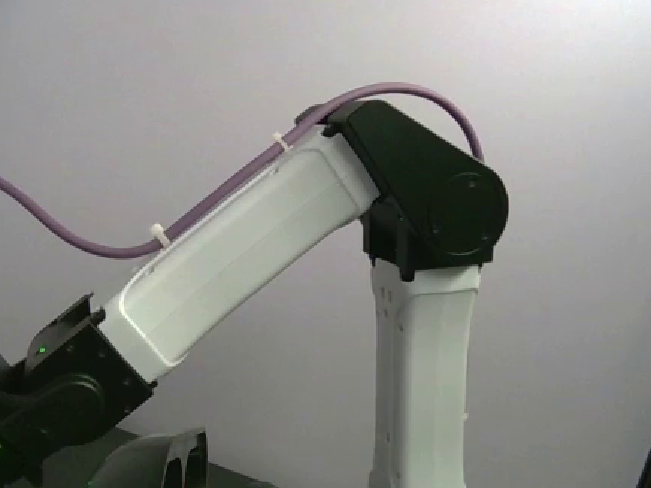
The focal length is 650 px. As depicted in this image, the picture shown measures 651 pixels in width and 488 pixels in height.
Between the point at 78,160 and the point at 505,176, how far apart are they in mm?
550

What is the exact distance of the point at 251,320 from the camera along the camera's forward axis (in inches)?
32.60

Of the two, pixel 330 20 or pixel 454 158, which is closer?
pixel 454 158

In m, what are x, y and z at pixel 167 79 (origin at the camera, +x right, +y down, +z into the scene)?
(-0.207, -0.214, 0.845)

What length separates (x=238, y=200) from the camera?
373 millimetres

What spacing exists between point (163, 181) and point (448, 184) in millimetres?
539

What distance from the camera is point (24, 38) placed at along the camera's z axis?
86.9 cm

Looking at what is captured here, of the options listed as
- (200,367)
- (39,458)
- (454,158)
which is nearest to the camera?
(39,458)

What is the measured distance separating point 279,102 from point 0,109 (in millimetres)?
398

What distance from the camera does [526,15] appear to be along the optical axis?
0.78 m

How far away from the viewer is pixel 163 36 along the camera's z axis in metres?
0.84

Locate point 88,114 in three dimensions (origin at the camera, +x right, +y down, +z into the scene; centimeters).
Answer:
(-32.1, -17.5, 85.9)

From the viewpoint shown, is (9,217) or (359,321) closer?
(359,321)

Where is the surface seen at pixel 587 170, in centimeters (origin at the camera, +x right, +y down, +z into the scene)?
(29.4, -8.1, 77.6)

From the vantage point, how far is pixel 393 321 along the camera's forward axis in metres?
0.43

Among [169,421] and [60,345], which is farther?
[169,421]

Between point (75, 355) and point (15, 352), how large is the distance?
0.63 meters

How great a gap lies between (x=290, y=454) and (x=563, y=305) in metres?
0.38

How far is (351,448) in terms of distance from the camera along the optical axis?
0.81 meters

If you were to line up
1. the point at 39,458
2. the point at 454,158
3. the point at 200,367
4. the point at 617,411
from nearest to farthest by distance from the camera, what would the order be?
the point at 39,458 < the point at 454,158 < the point at 617,411 < the point at 200,367

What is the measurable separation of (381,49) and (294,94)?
0.381 feet

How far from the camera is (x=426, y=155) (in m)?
0.38

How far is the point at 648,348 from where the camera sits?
2.522 ft
